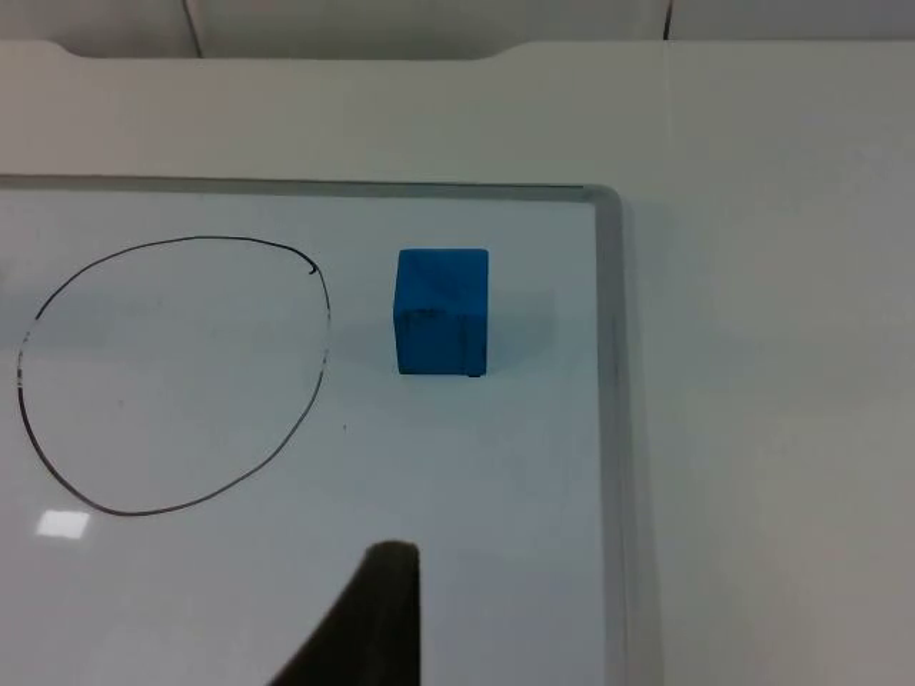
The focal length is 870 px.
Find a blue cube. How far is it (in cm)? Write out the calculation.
Position in the image: (441, 313)
Opposite edges: (441, 249), (441, 375)
Span in the image = 375 - 249 = 126 px
True span ≈ 6.9 cm
Distance from the camera = focal length * true span / span in the image = 870 * 6.9 / 126 = 47.6 cm
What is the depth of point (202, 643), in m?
0.39
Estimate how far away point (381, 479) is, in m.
0.44
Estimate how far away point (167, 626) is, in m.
0.40
